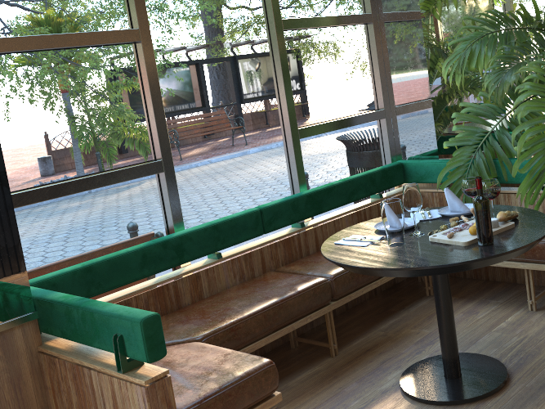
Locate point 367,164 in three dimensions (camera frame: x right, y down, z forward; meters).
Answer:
(0.68, -0.29, 5.21)

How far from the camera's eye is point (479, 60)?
15.3 feet

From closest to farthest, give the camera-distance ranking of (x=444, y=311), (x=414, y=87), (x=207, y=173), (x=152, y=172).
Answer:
(x=444, y=311) < (x=152, y=172) < (x=207, y=173) < (x=414, y=87)

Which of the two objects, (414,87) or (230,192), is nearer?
(230,192)

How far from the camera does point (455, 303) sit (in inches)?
179

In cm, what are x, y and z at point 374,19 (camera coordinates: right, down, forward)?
(73, -134, 514)

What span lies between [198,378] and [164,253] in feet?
3.37

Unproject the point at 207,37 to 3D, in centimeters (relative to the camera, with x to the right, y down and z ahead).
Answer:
(-37, -97, 423)

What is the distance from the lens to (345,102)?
5038 mm

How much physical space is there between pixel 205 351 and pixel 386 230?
0.95 m

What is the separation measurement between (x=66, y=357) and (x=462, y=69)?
3083 millimetres

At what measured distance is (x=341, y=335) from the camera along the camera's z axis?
4.39 m

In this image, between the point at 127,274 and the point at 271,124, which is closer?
the point at 127,274

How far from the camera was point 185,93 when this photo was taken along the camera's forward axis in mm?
4144

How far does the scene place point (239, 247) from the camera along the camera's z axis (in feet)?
14.1

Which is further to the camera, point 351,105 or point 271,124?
point 351,105

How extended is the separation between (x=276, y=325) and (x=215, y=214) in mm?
881

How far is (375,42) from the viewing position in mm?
5152

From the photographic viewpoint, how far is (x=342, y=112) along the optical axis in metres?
5.02

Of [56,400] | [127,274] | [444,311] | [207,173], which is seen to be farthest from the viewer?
[207,173]

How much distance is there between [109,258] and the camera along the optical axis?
3642mm

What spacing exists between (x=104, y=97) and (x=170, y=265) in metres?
0.92

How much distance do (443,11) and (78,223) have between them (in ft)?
9.65
